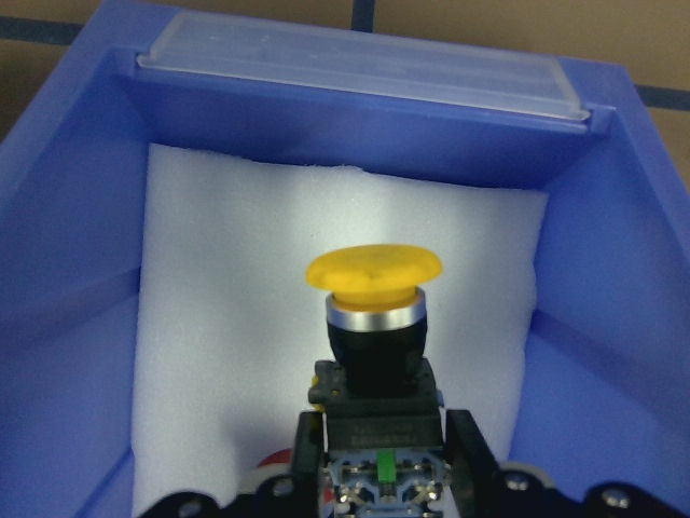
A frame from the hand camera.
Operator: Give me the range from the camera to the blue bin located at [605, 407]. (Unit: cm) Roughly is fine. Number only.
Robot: 17
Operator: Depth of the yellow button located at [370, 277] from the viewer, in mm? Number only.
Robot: 142
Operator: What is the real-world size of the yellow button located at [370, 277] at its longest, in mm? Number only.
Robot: 39
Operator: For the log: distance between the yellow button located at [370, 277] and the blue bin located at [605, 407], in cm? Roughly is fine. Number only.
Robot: 10
